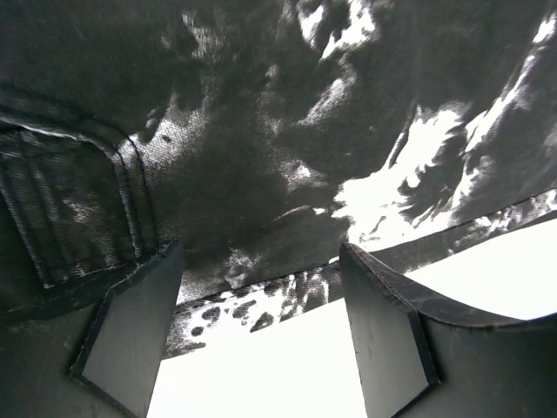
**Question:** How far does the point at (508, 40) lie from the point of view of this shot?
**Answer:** 0.159 m

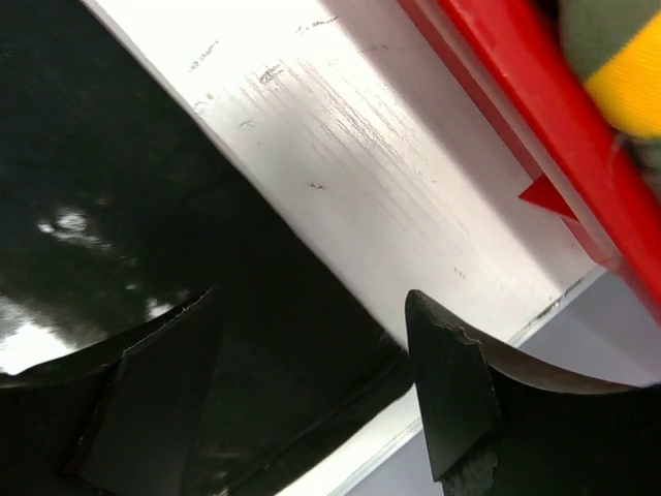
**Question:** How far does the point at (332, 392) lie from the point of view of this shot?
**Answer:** 0.202 m

